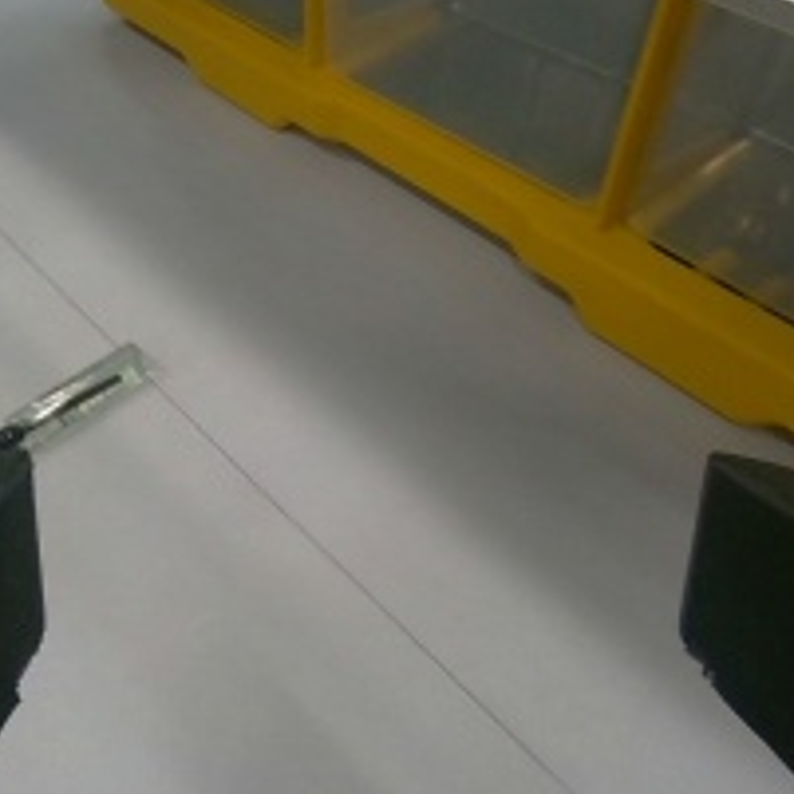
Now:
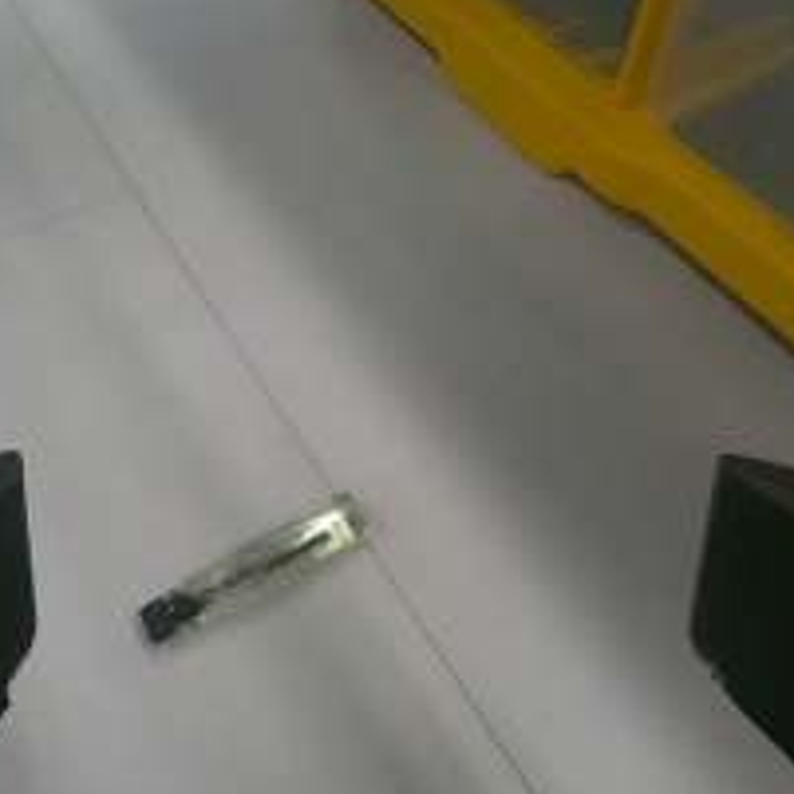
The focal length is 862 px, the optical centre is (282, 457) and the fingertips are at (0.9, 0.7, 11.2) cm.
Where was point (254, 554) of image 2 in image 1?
[61, 397]
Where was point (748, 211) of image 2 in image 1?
[408, 123]
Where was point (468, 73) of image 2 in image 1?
[208, 66]
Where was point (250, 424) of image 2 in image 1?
[52, 316]
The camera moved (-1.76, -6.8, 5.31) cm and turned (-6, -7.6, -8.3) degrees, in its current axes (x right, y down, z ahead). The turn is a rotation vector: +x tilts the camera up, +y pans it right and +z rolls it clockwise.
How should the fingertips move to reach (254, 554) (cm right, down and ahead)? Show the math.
Same point in image 1: (61, 397)
Lens distortion: small
With the camera's turn undone = (61, 397) rotated by (6, 7.6, 8.3) degrees = (194, 285)
Disparity in y = 285 - 554 = -269 px
Pixels from centre = 285 - 457 = -172 px
Depth = (focal length * move down - pixels from centre * move ahead) / disparity = (862 * (-6.8) - (-172) * 5.31) / (-269) = (-5861.6 - (-913.32)) / (-269) = -4948.28 / (-269) = 18.4 cm
Right of the camera = (x - centre x) * depth / focal length = (254 - 282) * 18.4 / 862 = -0.6 cm
Down from the camera = (y - centre y) * depth / focal length = (554 - 457) * 18.4 / 862 = 2.1 cm
From the fingertips = (right, down, depth) - fingertips = (-0.6, 2.1, 18.4) - (0.9, 0.7, 11.2) = (-1.5, 1.4, 7.2) cm
Is that point where the fingertips would close? no
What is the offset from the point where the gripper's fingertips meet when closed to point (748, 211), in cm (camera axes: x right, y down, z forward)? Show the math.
Same point in image 1: (408, 123)
Lens distortion: small
With the camera's turn undone = (408, 123) rotated by (6, 7.6, 8.3) degrees = (595, 34)
Disparity in y = 34 - 211 = -177 px
Pixels from centre = 34 - 457 = -423 px
Depth = (focal length * move down - pixels from centre * move ahead) / disparity = (862 * (-6.8) - (-423) * 5.31) / (-177) = (-5861.6 - (-2246.13)) / (-177) = -3615.47 / (-177) = 20.4 cm
Right of the camera = (x - centre x) * depth / focal length = (748 - 282) * 20.4 / 862 = 11.0 cm
Down from the camera = (y - centre y) * depth / focal length = (211 - 457) * 20.4 / 862 = -5.8 cm
From the fingertips = (right, down, depth) - fingertips = (11.0, -5.8, 20.4) - (0.9, 0.7, 11.2) = (10.1, -6.5, 9.2) cm
Is that point where the fingertips would close? no
